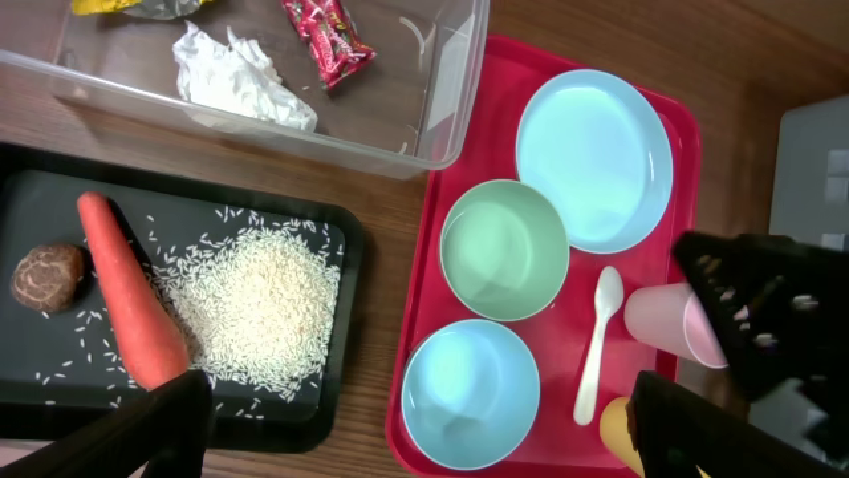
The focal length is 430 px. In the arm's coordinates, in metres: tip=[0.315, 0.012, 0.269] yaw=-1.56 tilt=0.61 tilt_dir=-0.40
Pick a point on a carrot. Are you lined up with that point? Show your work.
Carrot: pixel (151, 345)
Where the gripper would land if lowered straight down: (337, 310)
Error right in the picture ≈ -0.127 m
Error up in the picture ≈ -0.021 m
Picture right, in the arm's axes = (cos(yaw), sin(yaw)) = (cos(-1.56), sin(-1.56)) = (0.011, -1.000)
Picture up, in the arm's axes = (-sin(yaw), cos(yaw)) = (1.000, 0.011)
Move = error right × picture right + error up × picture up = -0.127 × (0.011, -1.000) + (-0.021) × (1.000, 0.011) = (-0.022, 0.127) m
Goal = tip + move = (0.315, 0.012) + (-0.022, 0.127) = (0.293, 0.139) m
Distance to move = √((-0.022)² + 0.127²) = 0.129 m
Lined up (within 0.02 m)? 0.129 ≥ 0.02, so no
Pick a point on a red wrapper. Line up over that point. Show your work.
Red wrapper: pixel (342, 45)
Where the gripper would land if lowered straight down: (337, 310)
Error right in the picture ≈ -0.003 m
Error up in the picture ≈ 0.215 m
Picture right, in the arm's axes = (cos(yaw), sin(yaw)) = (cos(-1.56), sin(-1.56)) = (0.011, -1.000)
Picture up, in the arm's axes = (-sin(yaw), cos(yaw)) = (1.000, 0.011)
Move = error right × picture right + error up × picture up = -0.003 × (0.011, -1.000) + 0.215 × (1.000, 0.011) = (0.215, 0.005) m
Goal = tip + move = (0.315, 0.012) + (0.215, 0.005) = (0.530, 0.017) m
Distance to move = √(0.215² + 0.005²) = 0.215 m
Already lined up (within 0.02 m)? 0.215 ≥ 0.02, so no
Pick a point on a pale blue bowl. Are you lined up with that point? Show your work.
Pale blue bowl: pixel (470, 391)
Where the gripper would land if lowered straight down: (337, 310)
Error right in the picture ≈ 0.120 m
Error up in the picture ≈ -0.073 m
Picture right, in the arm's axes = (cos(yaw), sin(yaw)) = (cos(-1.56), sin(-1.56)) = (0.011, -1.000)
Picture up, in the arm's axes = (-sin(yaw), cos(yaw)) = (1.000, 0.011)
Move = error right × picture right + error up × picture up = 0.120 × (0.011, -1.000) + (-0.073) × (1.000, 0.011) = (-0.072, -0.121) m
Goal = tip + move = (0.315, 0.012) + (-0.072, -0.121) = (0.243, -0.109) m
Distance to move = √((-0.072)² + (-0.121)²) = 0.141 m
Lined up (within 0.02 m)? 0.141 ≥ 0.02, so no
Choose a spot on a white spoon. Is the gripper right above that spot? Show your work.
White spoon: pixel (608, 291)
Where the gripper would land if lowered straight down: (337, 310)
Error right in the picture ≈ 0.269 m
Error up in the picture ≈ 0.015 m
Picture right, in the arm's axes = (cos(yaw), sin(yaw)) = (cos(-1.56), sin(-1.56)) = (0.011, -1.000)
Picture up, in the arm's axes = (-sin(yaw), cos(yaw)) = (1.000, 0.011)
Move = error right × picture right + error up × picture up = 0.269 × (0.011, -1.000) + 0.015 × (1.000, 0.011) = (0.018, -0.269) m
Goal = tip + move = (0.315, 0.012) + (0.018, -0.269) = (0.333, -0.257) m
Distance to move = √(0.018² + (-0.269)²) = 0.270 m
Lined up (within 0.02 m)? 0.270 ≥ 0.02, so no
